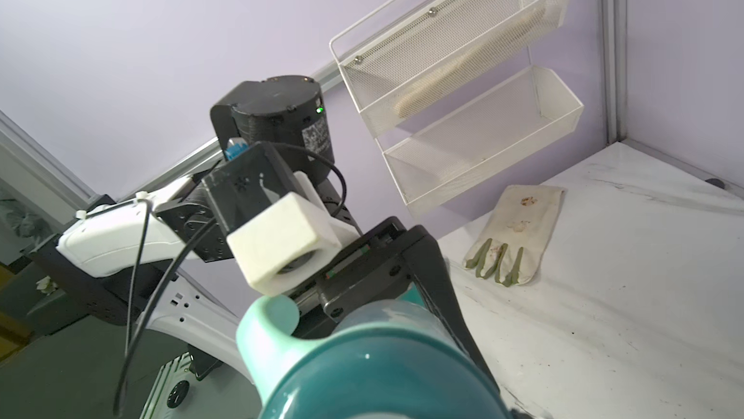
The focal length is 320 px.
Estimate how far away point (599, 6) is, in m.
0.595
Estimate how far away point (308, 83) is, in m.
0.199
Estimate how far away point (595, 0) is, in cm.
59.1
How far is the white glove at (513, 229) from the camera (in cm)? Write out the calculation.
Real span ≈ 13.1 cm
Edge pixels: (488, 219), (547, 243)
Apparent span = √((547 − 488)² + (243 − 219)²) = 64 px
Depth = focal length × real span ÷ apparent span = 320 × 13.1 ÷ 64 = 65.5 cm
